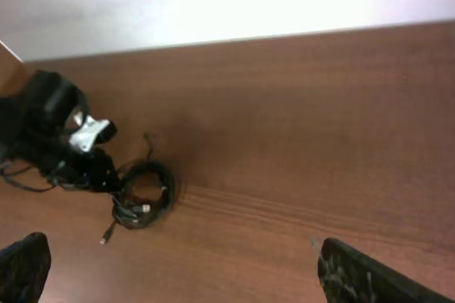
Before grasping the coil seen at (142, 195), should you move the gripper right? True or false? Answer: false
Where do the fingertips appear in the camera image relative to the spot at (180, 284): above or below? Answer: above
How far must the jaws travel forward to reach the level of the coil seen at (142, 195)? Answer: about 36.7 centimetres
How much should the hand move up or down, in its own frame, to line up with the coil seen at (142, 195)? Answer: 23.0 centimetres down
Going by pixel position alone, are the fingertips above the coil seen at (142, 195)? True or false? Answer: false
